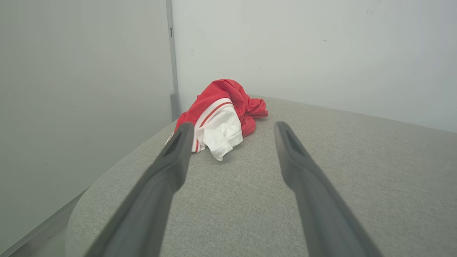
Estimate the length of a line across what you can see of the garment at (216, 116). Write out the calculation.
Real size ~ 10.7 cm
Opposite edges: (197, 98), (241, 138)
Apparent size = sqrt((241 - 197)**2 + (138 - 98)**2) = 59 px
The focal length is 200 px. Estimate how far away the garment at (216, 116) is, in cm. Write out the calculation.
Distance from the camera = focal length * real size / apparent size = 200 * 10.7 / 59 = 36.3 cm
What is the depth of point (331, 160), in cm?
32.9
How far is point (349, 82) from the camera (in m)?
0.668
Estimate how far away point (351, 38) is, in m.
0.619
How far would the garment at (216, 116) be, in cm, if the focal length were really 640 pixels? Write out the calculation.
Distance from the camera = focal length * real size / apparent size = 640 * 10.7 / 59 = 116.1 cm
